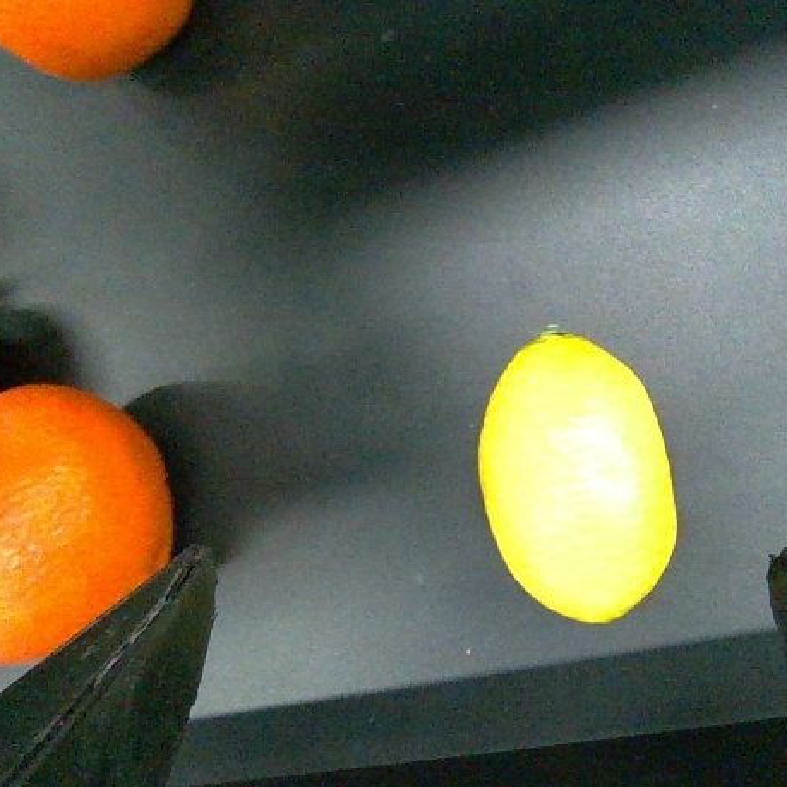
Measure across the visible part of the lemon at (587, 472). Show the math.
Physical size ≈ 5.1 cm
Opposite edges: (483, 498), (666, 453)
Size in the image = √((666 - 483)² + (498 - 453)²) = 188 px
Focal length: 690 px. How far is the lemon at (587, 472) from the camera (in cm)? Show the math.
Depth = focal length · physical size / size in the image = 690 · 5.1 / 188 = 18.7 cm
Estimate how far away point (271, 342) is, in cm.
25.3
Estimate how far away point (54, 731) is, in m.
0.064
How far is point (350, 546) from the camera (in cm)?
24.6
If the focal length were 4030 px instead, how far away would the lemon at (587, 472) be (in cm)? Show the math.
Depth = focal length · physical size / size in the image = 4030 · 5.1 / 188 = 109.3 cm
